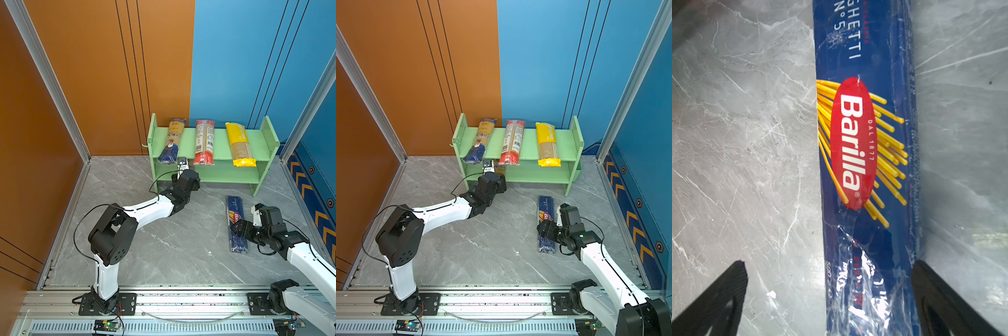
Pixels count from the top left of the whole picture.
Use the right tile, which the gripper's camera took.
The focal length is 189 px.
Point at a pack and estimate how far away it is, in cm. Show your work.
Location: (862, 146)
Edge pixels: (820, 169), (918, 165)
Size in the image = sqrt((918 - 820)^2 + (169 - 165)^2) = 98 px
Physical size: about 6.7 cm
Depth = focal length * physical size / size in the image = 189 * 6.7 / 98 = 12.9 cm
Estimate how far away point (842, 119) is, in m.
0.131
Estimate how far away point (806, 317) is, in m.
0.188
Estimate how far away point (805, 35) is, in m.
0.199
